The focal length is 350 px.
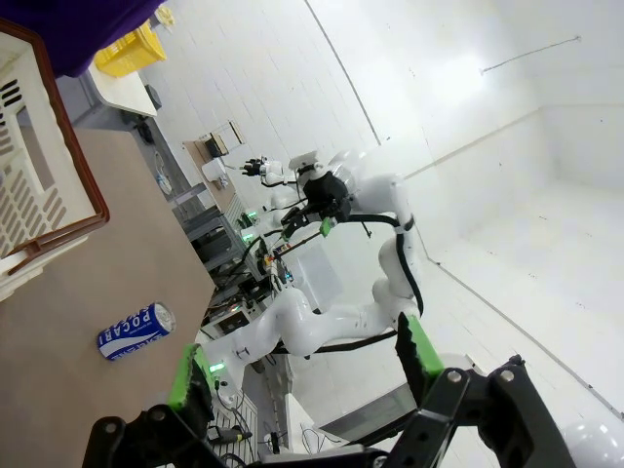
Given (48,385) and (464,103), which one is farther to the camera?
(464,103)

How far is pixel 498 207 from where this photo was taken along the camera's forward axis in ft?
15.88

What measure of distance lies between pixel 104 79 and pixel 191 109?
3.36 m

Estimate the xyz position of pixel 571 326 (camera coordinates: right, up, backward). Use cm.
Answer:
(233.6, -77.0, -253.8)

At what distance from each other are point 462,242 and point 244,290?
3.36 metres

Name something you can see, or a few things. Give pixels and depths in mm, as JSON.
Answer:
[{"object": "can", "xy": [136, 331], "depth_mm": 465}]

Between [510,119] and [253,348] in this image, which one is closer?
[253,348]

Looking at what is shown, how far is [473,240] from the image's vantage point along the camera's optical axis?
477.0cm

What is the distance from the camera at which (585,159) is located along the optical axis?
153.15 inches

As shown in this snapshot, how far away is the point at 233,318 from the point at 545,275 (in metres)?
3.33

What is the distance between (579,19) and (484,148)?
2.37 meters

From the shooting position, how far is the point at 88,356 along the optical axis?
43.4 centimetres

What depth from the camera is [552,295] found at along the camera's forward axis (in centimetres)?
300.8

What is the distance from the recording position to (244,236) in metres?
2.65

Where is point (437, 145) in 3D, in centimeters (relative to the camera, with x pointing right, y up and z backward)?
(166.7, 129.7, -448.1)

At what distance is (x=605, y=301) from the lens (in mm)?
2455

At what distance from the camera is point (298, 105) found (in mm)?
4161

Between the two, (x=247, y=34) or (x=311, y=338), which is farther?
(x=247, y=34)
